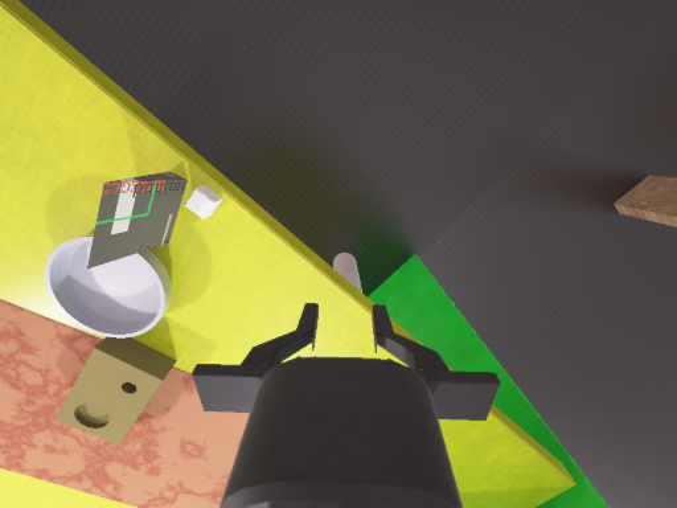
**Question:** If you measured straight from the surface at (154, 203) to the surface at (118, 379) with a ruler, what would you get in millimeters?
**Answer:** 168 mm

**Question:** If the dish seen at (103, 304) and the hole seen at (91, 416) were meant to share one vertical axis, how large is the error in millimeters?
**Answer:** 135 mm

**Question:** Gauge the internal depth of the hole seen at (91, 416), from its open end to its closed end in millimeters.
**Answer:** 5 mm

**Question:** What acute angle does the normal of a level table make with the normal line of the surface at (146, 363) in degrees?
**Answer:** 89°

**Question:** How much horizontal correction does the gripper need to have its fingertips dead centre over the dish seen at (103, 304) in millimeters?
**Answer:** 187 mm

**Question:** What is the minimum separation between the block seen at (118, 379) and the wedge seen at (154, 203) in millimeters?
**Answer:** 103 mm

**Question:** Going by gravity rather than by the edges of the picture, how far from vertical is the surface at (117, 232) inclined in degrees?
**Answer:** 12°

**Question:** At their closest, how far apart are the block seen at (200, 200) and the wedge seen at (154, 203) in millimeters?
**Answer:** 8 mm

